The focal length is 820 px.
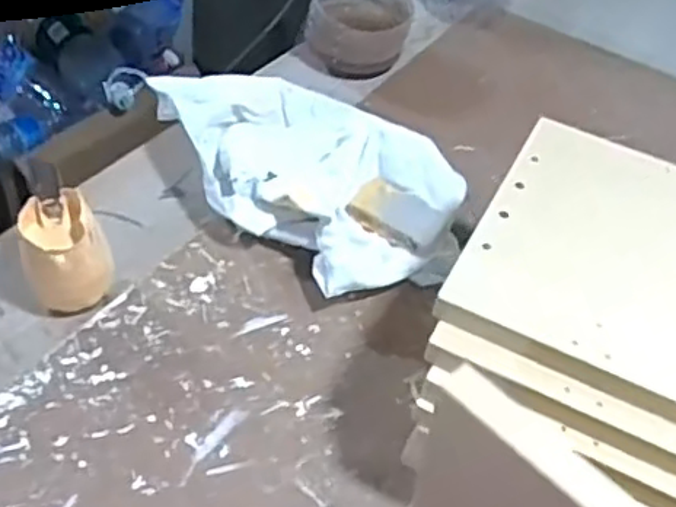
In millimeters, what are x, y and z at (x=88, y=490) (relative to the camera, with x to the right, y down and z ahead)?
(-144, 136, 475)

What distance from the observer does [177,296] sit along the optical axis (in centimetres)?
59.0

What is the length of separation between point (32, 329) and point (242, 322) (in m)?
0.142

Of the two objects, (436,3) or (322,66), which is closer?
(322,66)

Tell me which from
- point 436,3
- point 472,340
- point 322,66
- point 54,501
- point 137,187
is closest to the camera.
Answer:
point 472,340

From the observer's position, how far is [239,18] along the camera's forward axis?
2.100 m

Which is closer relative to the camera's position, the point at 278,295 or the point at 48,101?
the point at 278,295

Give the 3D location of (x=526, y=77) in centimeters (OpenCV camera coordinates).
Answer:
(19.5, -18.2, 84.3)

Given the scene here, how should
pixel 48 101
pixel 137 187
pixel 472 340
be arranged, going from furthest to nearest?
pixel 48 101, pixel 137 187, pixel 472 340

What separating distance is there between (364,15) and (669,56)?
414 mm

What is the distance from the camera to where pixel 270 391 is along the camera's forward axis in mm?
540

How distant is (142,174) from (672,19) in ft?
2.372

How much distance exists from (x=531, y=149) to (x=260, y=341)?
0.737 feet

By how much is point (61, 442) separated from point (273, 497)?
5.20 inches

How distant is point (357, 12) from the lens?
86.6 centimetres

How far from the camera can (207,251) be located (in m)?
0.628

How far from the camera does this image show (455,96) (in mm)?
841

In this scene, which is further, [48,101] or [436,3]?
[48,101]

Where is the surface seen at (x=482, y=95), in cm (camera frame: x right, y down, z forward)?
(14.9, -16.2, 83.6)

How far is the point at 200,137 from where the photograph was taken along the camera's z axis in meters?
0.652

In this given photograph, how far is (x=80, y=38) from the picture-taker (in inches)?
61.25

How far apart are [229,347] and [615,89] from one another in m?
0.502

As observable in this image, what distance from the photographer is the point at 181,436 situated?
50.9 cm
